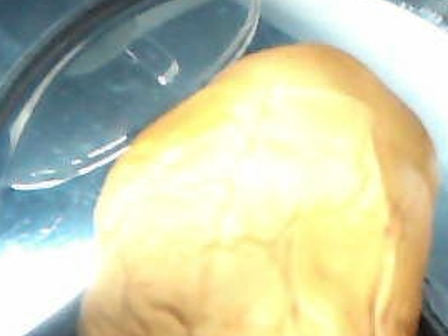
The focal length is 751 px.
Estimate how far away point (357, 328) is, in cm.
9.1
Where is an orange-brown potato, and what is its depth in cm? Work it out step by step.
Pixel: (260, 226)
Edge pixels: (91, 275), (422, 303)
Apparent size = sqrt((422 - 91)^2 + (303 - 275)^2) = 332 px
True size: about 4.3 cm
Depth = focal length * true size / apparent size = 751 * 4.3 / 332 = 9.7 cm
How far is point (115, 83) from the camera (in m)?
0.17
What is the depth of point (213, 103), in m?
0.10
